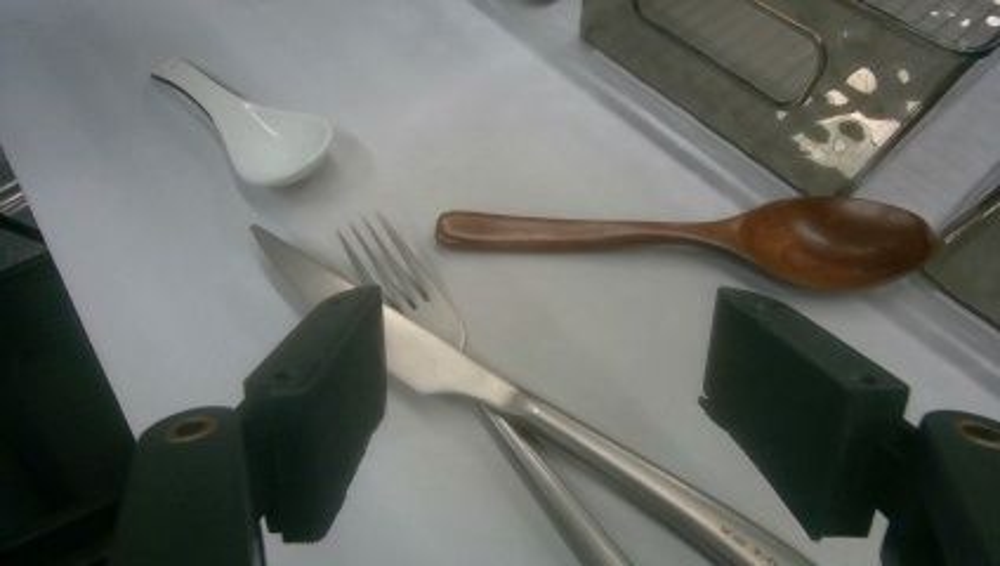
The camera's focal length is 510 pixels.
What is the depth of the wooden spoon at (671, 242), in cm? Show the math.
Physical size ≈ 18.0 cm
Opposite edges: (439, 242), (935, 242)
Size in pixels = 935 - 439 = 496 px
Distance = focal length · physical size / size in pixels = 510 · 18.0 / 496 = 18.5 cm
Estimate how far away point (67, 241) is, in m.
0.221
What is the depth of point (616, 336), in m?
0.190
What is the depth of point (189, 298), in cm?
20.5
